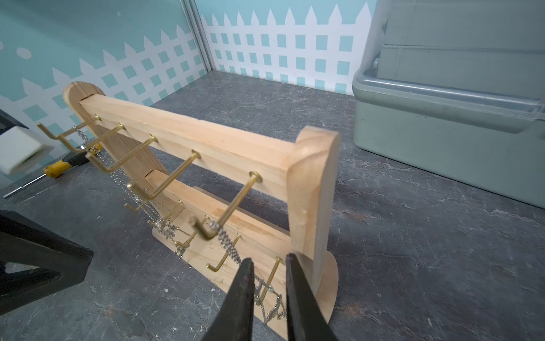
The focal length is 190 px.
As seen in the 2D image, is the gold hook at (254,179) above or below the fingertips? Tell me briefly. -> The gold hook at (254,179) appears above the fingertips in the 2D image.
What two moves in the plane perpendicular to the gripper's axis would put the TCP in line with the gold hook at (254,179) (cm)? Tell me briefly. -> Go 0.7 cm left and 4.4 cm up.
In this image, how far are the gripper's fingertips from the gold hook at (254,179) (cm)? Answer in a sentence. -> The gold hook at (254,179) lies roughly 4.6 cm from the fingertips.
